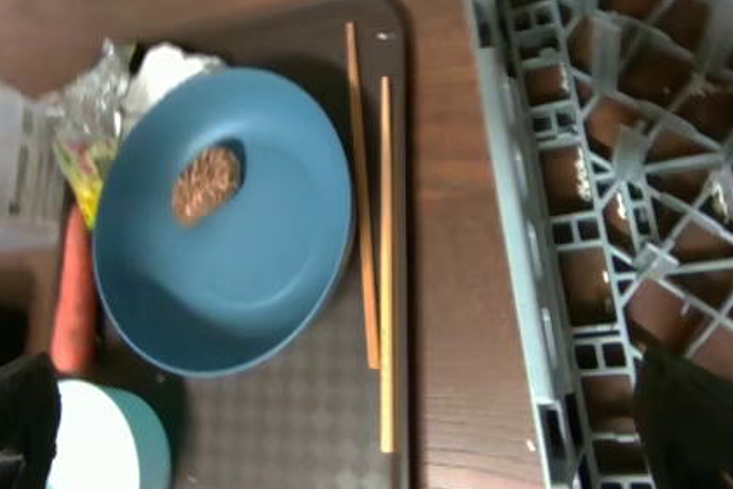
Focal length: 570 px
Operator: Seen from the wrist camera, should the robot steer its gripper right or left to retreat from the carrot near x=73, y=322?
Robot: right
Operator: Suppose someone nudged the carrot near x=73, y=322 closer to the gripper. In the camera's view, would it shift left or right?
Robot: right
